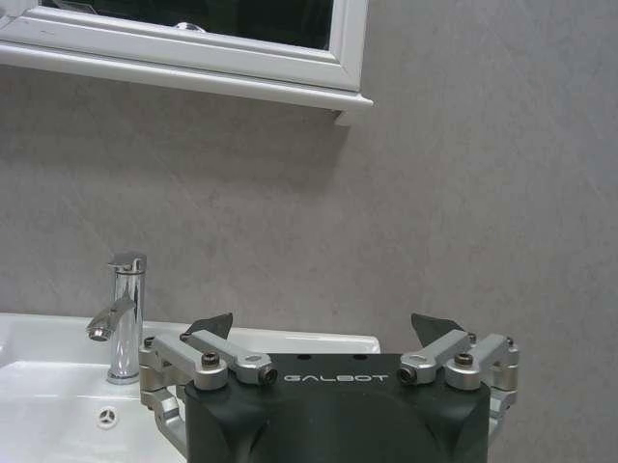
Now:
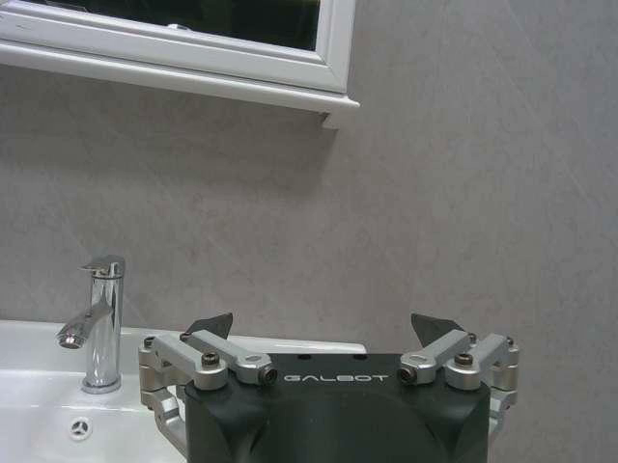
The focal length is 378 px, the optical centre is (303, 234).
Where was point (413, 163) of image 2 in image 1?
[425, 159]
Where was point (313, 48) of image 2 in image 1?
[326, 48]
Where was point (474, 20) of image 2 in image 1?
[485, 16]
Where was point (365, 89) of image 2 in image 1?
[376, 86]
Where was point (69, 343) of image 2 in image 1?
[97, 336]
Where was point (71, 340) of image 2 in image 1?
[100, 332]
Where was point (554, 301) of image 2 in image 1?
[565, 293]
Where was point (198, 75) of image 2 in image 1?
[215, 76]
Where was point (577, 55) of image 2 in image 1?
[589, 48]
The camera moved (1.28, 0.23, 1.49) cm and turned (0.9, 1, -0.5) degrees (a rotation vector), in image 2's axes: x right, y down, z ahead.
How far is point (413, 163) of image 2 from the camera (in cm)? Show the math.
Match in image 1: (425, 159)
Lens distortion: small
Corrected for the turn = (425, 159) rotated by (-0.9, -1, 0.5) degrees = (418, 167)
Shift in x = 418 - 413 = 5 px, too small to triangulate
Estimated depth ≈ 66.1 cm
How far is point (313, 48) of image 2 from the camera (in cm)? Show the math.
Match in image 1: (326, 48)
Lens distortion: small
Corrected for the turn = (326, 48) rotated by (-0.9, -1, 0.5) degrees = (321, 56)
Shift in x = 321 - 313 = 8 px, too small to triangulate
Estimated depth ≈ 52.9 cm
